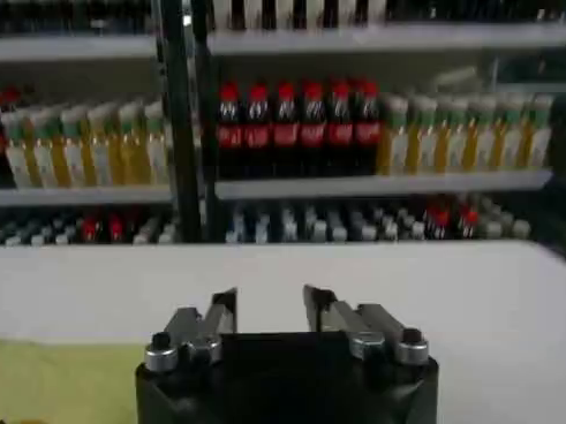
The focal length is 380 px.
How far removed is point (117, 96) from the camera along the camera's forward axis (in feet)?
3.907

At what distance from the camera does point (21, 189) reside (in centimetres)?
107.7

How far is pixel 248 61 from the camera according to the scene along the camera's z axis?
1.176 m

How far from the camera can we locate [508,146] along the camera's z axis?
3.702 feet

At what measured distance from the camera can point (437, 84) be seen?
50.01 inches

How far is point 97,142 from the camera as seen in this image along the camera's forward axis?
103.7 cm

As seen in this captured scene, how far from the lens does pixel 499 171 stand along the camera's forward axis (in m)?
1.151
